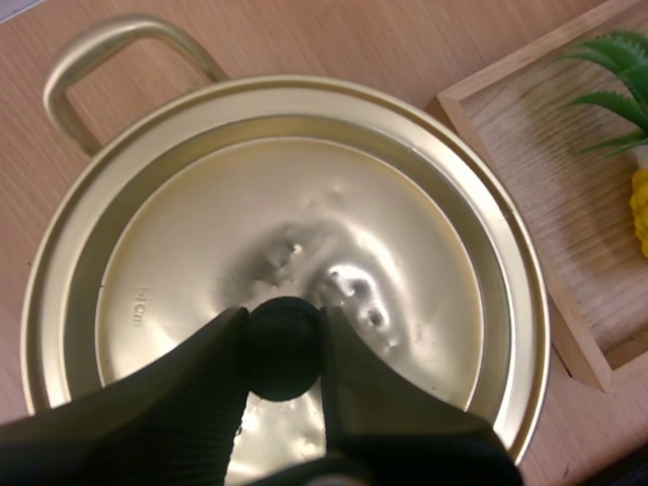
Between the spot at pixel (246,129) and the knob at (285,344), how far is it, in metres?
0.073 metres or so.
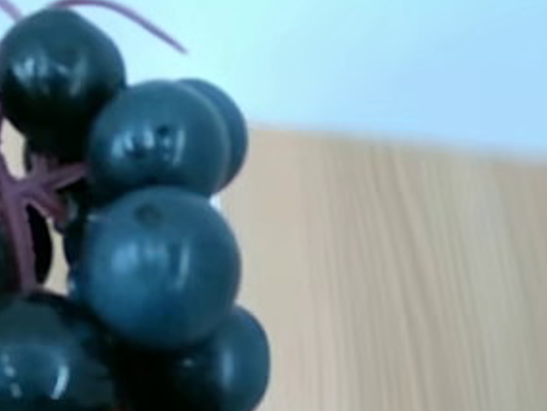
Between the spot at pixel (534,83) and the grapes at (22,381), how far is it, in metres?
0.352 metres or so.
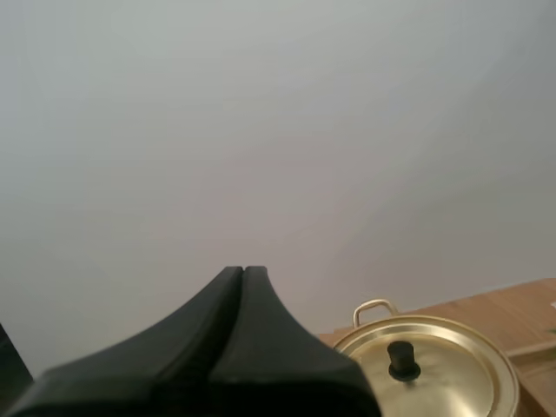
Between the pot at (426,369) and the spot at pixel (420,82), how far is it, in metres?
0.347 metres or so.
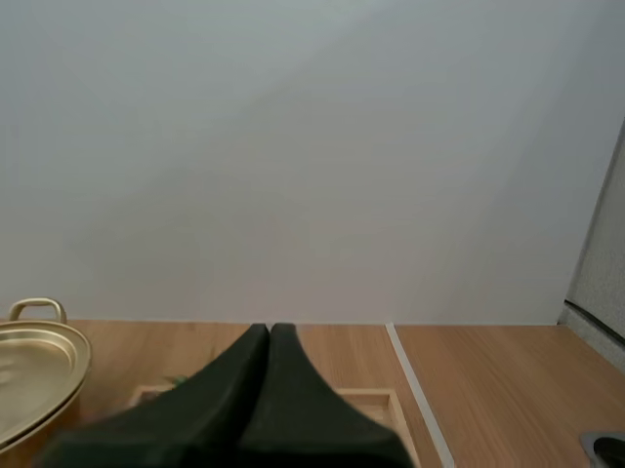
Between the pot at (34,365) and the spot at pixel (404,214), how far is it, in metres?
0.416 metres or so.
